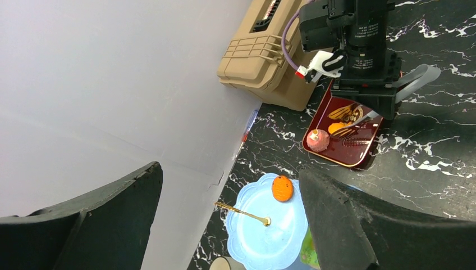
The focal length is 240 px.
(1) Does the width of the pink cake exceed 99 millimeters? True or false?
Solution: false
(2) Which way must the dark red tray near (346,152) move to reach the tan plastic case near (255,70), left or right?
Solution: left
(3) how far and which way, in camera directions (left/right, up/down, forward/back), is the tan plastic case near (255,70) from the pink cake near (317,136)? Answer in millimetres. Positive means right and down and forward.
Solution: [-151, -156, -4]
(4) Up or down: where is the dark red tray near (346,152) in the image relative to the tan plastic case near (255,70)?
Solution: down
